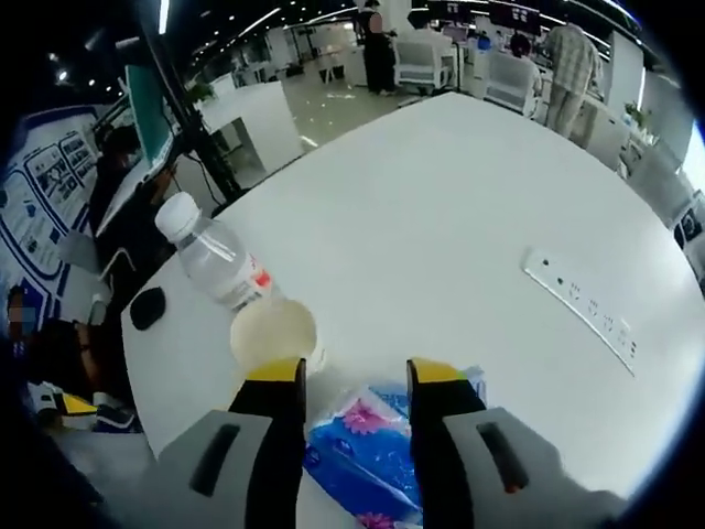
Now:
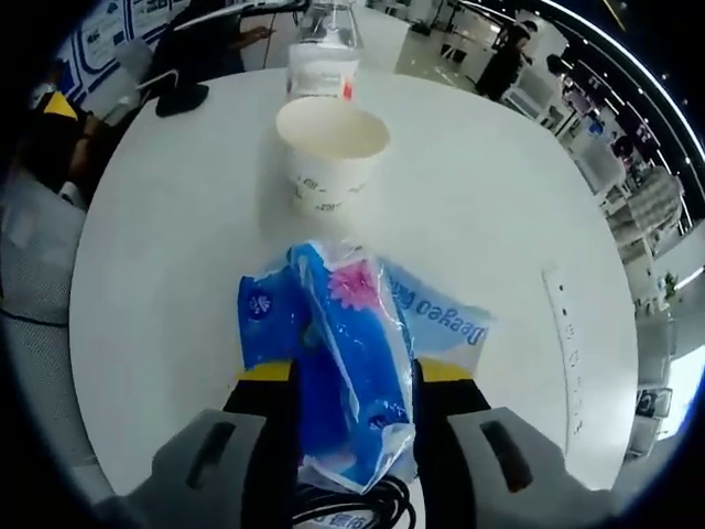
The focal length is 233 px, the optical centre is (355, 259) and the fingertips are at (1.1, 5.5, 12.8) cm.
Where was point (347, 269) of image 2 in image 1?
[352, 409]
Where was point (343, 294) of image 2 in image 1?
[359, 427]
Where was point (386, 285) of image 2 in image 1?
[384, 403]
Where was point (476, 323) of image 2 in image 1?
[474, 378]
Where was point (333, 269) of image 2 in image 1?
[343, 414]
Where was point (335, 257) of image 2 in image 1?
[340, 407]
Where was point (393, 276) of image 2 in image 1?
[387, 391]
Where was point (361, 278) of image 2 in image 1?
[364, 411]
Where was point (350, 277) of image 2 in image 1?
[357, 413]
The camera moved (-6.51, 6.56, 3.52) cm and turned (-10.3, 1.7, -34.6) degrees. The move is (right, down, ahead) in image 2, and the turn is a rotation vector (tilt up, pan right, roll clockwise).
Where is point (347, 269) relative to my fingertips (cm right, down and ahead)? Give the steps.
Same point in image 1: (352, 409)
Lens distortion: too large to triangulate
Depth ≈ 14.7 cm
Right of the camera = (x − centre x) × depth / focal length = (347 − 355) × 14.7 / 233 = -0.5 cm
Down from the camera = (y − centre y) × depth / focal length = (269 − 259) × 14.7 / 233 = 0.6 cm
From the fingertips = (right, down, depth) − fingertips = (-0.5, 0.6, 14.7) − (1.1, 5.5, 12.8) = (-1.6, -4.9, 1.9) cm
If I closed now, would that point be between the fingertips? no
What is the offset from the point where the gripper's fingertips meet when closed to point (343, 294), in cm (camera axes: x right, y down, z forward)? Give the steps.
Same point in image 1: (359, 427)
Lens distortion: too large to triangulate
Depth ≈ 14.0 cm
Right of the camera = (x − centre x) × depth / focal length = (343 − 355) × 14.0 / 233 = -0.7 cm
Down from the camera = (y − centre y) × depth / focal length = (294 − 259) × 14.0 / 233 = 2.1 cm
From the fingertips = (right, down, depth) − fingertips = (-0.7, 2.1, 14.0) − (1.1, 5.5, 12.8) = (-1.8, -3.4, 1.2) cm
If I closed now, would that point be between the fingertips? no
